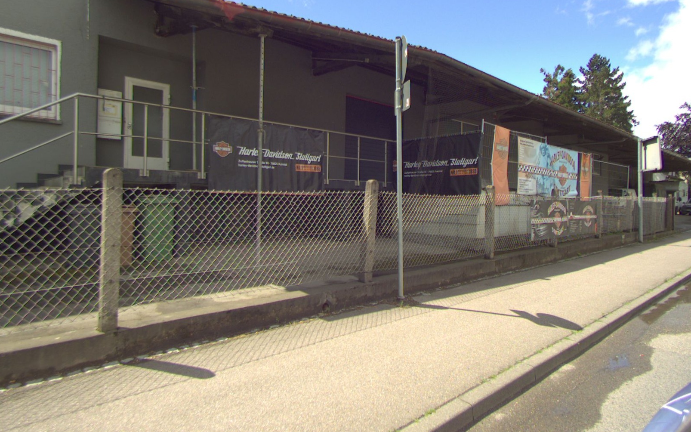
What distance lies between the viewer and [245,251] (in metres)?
8.09

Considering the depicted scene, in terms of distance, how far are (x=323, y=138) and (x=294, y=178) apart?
4.07 feet

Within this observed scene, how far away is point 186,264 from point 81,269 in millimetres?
1432

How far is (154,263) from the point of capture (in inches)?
264

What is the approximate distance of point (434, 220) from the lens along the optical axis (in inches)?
407

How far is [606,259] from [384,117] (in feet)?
23.9

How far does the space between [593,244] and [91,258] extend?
1128cm

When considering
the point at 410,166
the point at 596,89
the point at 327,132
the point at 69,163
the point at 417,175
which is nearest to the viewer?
the point at 69,163

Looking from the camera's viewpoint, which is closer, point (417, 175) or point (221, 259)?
point (221, 259)

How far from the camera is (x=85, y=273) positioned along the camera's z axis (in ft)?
19.5

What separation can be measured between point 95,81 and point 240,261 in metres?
4.63

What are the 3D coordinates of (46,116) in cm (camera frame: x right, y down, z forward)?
(-532, -170, 737)

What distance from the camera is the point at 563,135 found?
23186 mm

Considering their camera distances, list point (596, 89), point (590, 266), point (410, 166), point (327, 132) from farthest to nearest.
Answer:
point (596, 89) → point (327, 132) → point (410, 166) → point (590, 266)

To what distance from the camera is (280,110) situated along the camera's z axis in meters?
10.7

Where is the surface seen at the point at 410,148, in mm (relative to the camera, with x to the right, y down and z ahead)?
(1640, -1642, 10763)

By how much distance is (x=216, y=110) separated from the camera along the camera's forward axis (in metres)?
9.51

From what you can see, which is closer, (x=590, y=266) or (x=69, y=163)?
(x=69, y=163)

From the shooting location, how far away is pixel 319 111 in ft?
38.0

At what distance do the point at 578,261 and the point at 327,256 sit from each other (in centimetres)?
546

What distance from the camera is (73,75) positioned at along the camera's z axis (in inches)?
297

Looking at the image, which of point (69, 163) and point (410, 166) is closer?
point (69, 163)

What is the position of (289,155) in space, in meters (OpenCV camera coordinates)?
(-1.17, -1.23, 8.89)
